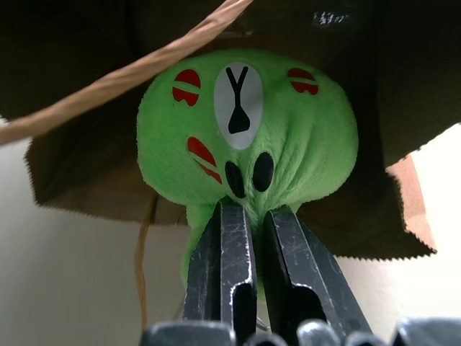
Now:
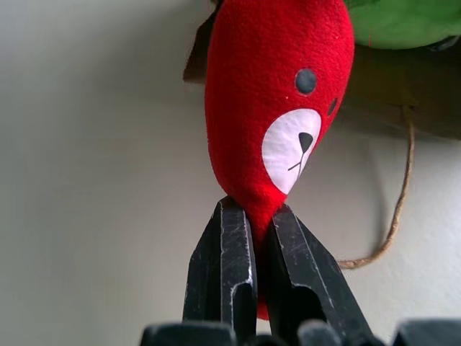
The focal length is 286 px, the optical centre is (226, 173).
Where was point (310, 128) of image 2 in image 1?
moved
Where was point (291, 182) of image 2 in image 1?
moved
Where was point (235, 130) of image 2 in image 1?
moved
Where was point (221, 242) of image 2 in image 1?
on the gripper
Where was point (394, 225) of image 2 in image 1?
hidden
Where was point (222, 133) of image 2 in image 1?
moved
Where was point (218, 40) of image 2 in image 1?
moved
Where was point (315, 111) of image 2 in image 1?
moved
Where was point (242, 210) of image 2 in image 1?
on the gripper
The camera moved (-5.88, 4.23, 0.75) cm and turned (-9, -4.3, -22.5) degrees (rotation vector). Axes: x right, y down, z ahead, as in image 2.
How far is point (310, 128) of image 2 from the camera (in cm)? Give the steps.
Match in image 1: it moved, so can't triangulate
Depth by eye ≈ 7.7 cm
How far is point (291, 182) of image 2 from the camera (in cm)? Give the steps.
Match in image 1: it moved, so can't triangulate
Depth by eye ≈ 8.0 cm
